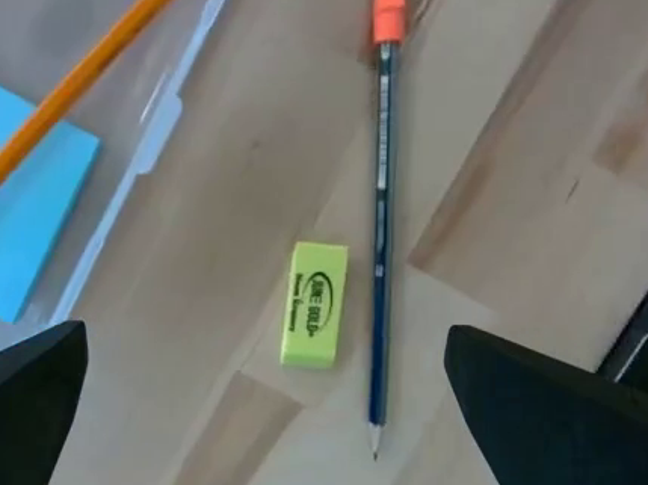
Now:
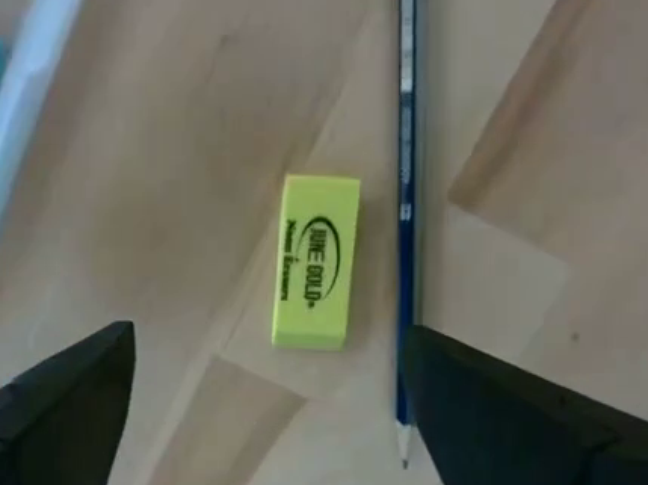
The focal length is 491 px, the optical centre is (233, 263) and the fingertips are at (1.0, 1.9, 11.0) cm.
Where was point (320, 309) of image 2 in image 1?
[317, 338]
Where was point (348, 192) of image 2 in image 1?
[339, 256]
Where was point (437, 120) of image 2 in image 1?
[401, 208]
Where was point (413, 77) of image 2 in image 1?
[386, 179]
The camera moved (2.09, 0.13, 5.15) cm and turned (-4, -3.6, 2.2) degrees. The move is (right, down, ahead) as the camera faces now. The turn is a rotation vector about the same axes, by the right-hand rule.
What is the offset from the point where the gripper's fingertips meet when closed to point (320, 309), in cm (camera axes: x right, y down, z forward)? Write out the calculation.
Match in image 1: (317, 338)
Lens distortion: small
With the camera's turn undone = (317, 338) rotated by (4, 3.6, -2.2) degrees = (351, 300)
Parallax in x = 351 − 320 = 31 px
Pixels from centre = 351 − 233 = 118 px
Depth = (focal length × move right − pixels from centre × move ahead) / parallax = (491 × 2.09 − 118 × 5.15) / 31 = (1026.19 − 607.7) / 31 = 418.49 / 31 = 13.5 cm
Right of the camera = (x − centre x) × depth / focal length = (320 − 233) × 13.5 / 491 = 2.4 cm
Down from the camera = (y − centre y) × depth / focal length = (309 − 263) × 13.5 / 491 = 1.3 cm
Offset = (right, down, depth) − fingertips = (2.4, 1.3, 13.5) − (1.0, 1.9, 11.0) = (1.4, -0.6, 2.5) cm
Between the fingers? no
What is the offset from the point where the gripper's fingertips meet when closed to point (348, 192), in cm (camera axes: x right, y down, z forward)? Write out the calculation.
Match in image 1: (339, 256)
Lens distortion: small
With the camera's turn undone = (339, 256) rotated by (4, 3.6, -2.2) degrees = (371, 216)
Parallax in y = 216 − 192 = 24 px
Pixels from centre = 216 − 263 = -47 px
Depth = (focal length × move down − pixels from centre × move ahead) / parallax = (491 × 0.13 − (-47) × 5.15) / 24 = (63.83 − (-242.05)) / 24 = 305.88 / 24 = 12.7 cm
Right of the camera = (x − centre x) × depth / focal length = (348 − 233) × 12.7 / 491 = 3.0 cm
Down from the camera = (y − centre y) × depth / focal length = (192 − 263) × 12.7 / 491 = -1.8 cm
Offset = (right, down, depth) − fingertips = (3.0, -1.8, 12.7) − (1.0, 1.9, 11.0) = (2.0, -3.7, 1.7) cm
Between the fingers? no
